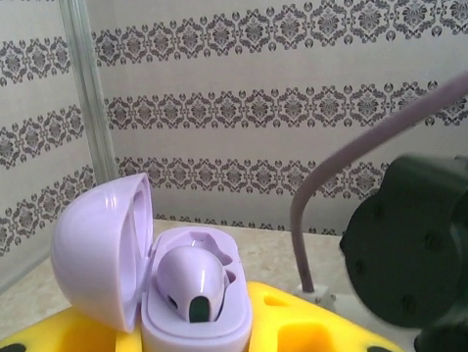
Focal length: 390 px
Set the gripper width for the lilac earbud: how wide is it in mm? 13 mm.
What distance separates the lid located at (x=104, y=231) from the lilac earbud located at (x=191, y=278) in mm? 17 mm.
